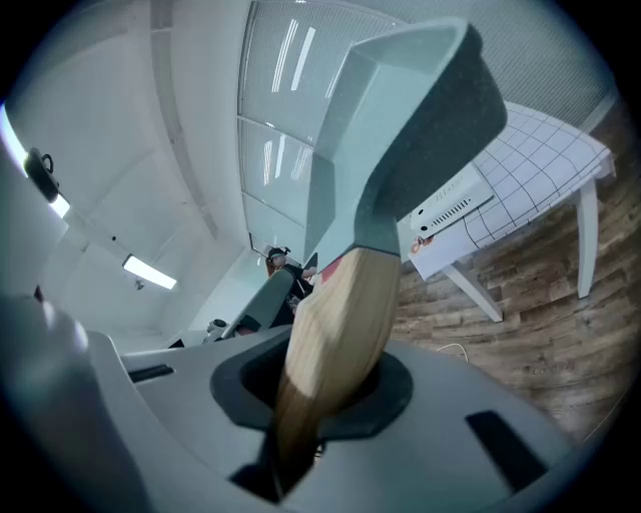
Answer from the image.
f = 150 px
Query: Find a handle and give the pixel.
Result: column 336, row 322
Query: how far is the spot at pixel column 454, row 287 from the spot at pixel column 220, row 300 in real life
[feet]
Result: 13.1
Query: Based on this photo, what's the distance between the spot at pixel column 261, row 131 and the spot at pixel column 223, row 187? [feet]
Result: 4.4
